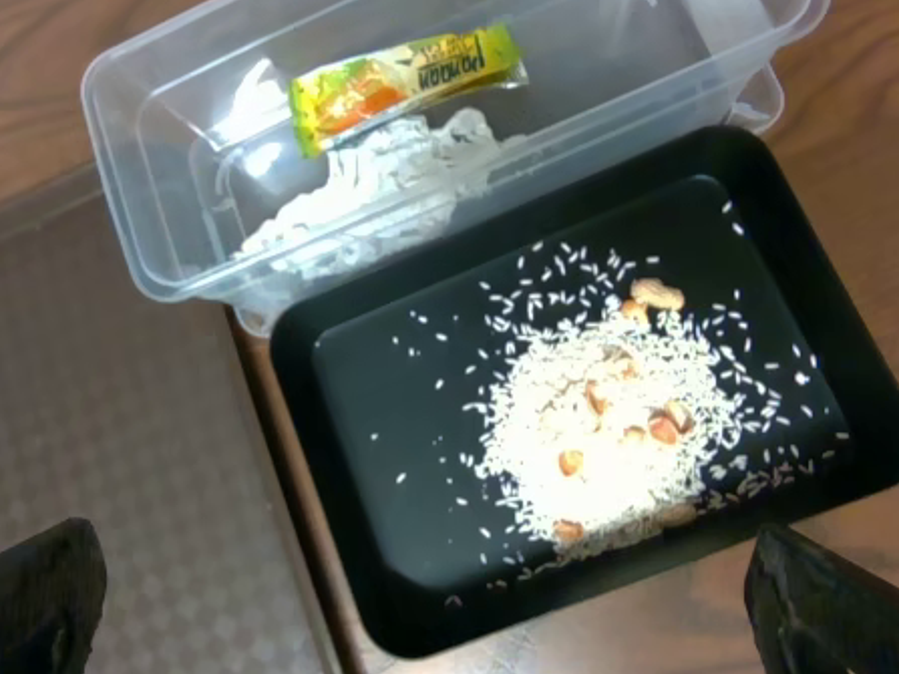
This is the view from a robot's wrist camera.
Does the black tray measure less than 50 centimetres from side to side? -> yes
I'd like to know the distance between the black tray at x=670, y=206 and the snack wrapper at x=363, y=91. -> Close to 18.3 centimetres.
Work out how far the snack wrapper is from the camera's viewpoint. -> About 36.6 centimetres from the camera.
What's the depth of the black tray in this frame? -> I'd say 35.8 centimetres.
